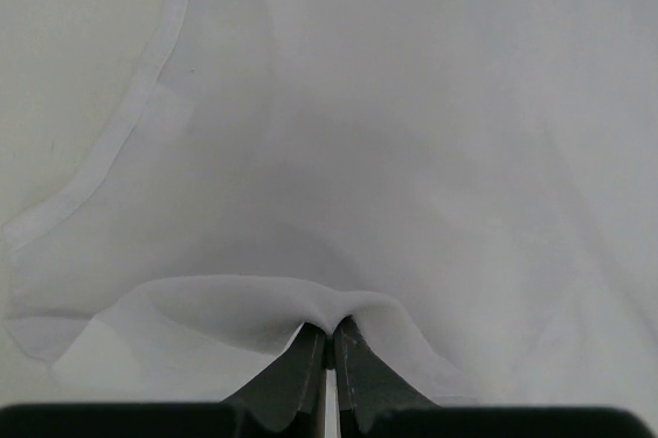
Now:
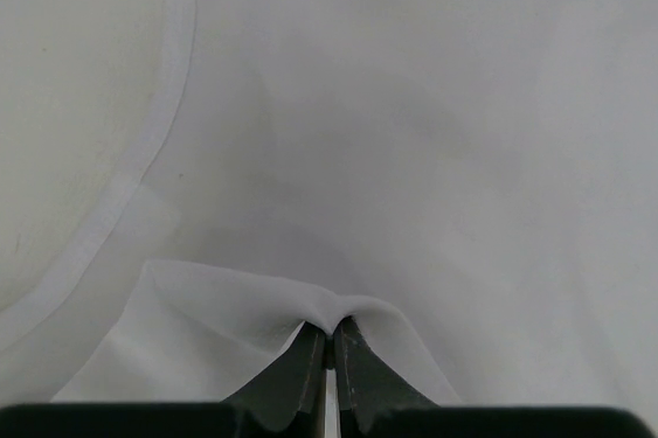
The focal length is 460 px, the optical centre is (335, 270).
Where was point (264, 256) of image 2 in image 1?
[272, 138]
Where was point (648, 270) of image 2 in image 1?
[616, 130]
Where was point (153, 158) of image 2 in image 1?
[169, 60]
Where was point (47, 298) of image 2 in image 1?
[82, 190]
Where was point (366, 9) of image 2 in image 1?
out of view
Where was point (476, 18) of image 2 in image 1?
out of view
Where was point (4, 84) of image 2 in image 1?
[33, 4]
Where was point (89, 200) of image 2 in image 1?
[115, 101]
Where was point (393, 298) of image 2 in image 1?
[388, 168]
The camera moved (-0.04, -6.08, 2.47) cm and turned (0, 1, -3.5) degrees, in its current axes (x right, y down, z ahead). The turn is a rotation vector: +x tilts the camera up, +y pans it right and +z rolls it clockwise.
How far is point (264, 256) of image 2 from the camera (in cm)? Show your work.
Match in image 1: (272, 138)
Lens distortion: small
Without the rotation = (272, 138) rotated by (0, -1, 3.5) degrees = (272, 134)
Disparity in y = 134 − 256 = -122 px
Pixels from centre = 134 − 270 = -136 px
Depth = (focal length × move down − pixels from centre × move ahead) / disparity = (460 × (-6.08) − (-136) × 2.47) / (-122) = (-2796.8 − (-335.92)) / (-122) = -2460.88 / (-122) = 20.2 cm
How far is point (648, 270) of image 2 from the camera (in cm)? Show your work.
Match in image 1: (616, 130)
Lens distortion: small
Without the rotation = (616, 130) rotated by (0, -1, 3.5) degrees = (613, 148)
Disparity in y = 148 − 270 = -122 px
Pixels from centre = 148 − 270 = -122 px
Depth = (focal length × move down − pixels from centre × move ahead) / disparity = (460 × (-6.08) − (-122) × 2.47) / (-122) = (-2796.8 − (-301.34)) / (-122) = -2495.46 / (-122) = 20.5 cm
